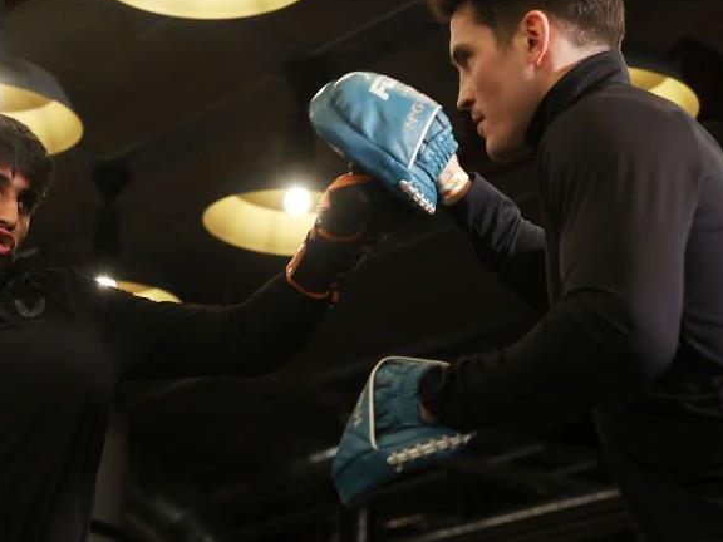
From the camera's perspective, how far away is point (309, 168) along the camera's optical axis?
16.9ft

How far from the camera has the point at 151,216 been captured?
7.13 m

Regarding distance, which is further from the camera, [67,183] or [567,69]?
[67,183]

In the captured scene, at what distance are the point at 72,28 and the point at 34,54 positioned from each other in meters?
0.29

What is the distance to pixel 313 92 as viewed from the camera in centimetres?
534

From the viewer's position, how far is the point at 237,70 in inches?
231

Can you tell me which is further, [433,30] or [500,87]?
[433,30]

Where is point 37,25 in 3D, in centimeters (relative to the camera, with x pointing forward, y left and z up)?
(557, 120, 91)

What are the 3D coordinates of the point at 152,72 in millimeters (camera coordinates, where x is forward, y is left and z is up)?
(5873, 812, 774)

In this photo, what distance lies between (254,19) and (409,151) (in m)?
3.10

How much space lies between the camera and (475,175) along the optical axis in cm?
258

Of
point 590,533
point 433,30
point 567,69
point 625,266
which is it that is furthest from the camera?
point 590,533

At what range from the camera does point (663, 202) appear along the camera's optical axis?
5.93 feet

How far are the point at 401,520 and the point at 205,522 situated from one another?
2019 mm

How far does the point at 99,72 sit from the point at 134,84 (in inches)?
6.4

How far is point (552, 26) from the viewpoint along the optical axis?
2113 mm

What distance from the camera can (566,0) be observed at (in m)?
2.12

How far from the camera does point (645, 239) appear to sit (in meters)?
1.78

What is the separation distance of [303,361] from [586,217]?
7.04 m

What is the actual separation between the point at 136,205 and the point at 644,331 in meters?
5.42

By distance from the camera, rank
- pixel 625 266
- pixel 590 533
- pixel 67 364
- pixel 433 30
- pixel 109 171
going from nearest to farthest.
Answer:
pixel 625 266 < pixel 67 364 < pixel 433 30 < pixel 109 171 < pixel 590 533

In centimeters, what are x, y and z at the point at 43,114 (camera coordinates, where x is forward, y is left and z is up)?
(491, 104, 51)

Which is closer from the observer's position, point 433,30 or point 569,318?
point 569,318
